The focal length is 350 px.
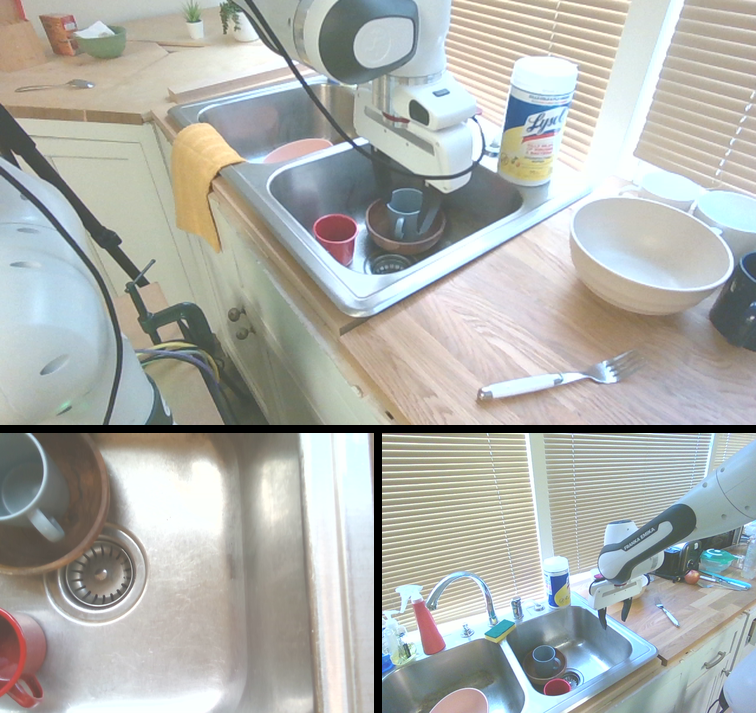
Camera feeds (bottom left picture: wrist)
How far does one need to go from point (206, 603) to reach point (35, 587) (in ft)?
0.618

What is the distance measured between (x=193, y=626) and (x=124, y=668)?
0.289ft

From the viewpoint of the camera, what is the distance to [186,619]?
390mm

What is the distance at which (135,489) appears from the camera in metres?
0.399

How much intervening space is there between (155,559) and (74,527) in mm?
94

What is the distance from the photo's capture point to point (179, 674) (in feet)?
1.268

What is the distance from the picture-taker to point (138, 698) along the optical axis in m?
0.385

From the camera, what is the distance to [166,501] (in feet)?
1.306

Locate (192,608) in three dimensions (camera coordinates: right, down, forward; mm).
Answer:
(5, 43, 391)

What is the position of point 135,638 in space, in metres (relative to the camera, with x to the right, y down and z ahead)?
(-0.057, 0.075, 0.389)

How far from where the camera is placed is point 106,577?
39.7 centimetres

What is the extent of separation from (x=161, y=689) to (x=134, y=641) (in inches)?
2.33

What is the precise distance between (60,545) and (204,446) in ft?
0.637

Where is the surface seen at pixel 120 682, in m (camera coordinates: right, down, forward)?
(-0.073, 0.122, 0.386)

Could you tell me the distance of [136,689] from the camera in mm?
386

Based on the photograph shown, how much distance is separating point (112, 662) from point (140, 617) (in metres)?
0.058

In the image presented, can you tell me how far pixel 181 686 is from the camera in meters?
0.386

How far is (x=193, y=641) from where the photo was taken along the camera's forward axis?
0.389 metres
